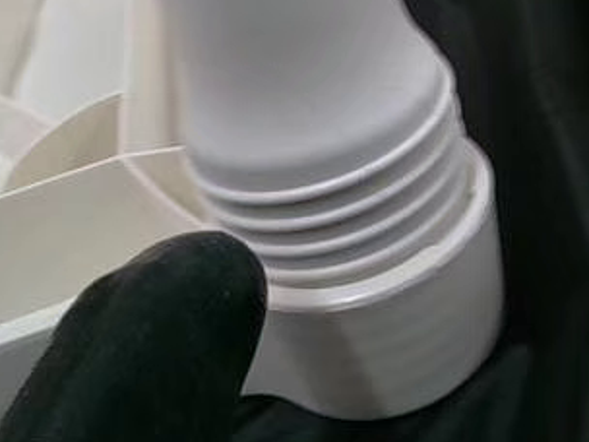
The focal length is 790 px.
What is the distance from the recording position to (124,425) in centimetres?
7.1

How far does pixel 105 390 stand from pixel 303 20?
5.9 centimetres

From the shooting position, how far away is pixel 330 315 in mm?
137

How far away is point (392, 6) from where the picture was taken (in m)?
0.12

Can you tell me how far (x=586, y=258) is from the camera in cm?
17.7

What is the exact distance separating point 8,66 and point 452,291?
0.23 m

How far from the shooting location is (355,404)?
0.16m

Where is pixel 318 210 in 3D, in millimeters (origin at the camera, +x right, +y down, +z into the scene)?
(4, -2, 124)

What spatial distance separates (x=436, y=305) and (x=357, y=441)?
0.124ft

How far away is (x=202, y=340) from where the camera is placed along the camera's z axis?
0.09 meters

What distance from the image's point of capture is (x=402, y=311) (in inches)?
5.48

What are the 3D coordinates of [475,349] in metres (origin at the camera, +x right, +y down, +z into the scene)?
(0.037, 0.026, 0.160)

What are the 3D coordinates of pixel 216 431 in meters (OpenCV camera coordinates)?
(-0.008, 0.022, 0.087)

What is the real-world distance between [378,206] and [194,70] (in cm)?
3.6

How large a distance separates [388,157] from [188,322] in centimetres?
5.0

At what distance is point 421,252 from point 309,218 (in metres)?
0.03

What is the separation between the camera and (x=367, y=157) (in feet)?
0.40

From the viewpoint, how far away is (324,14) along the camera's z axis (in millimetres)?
109
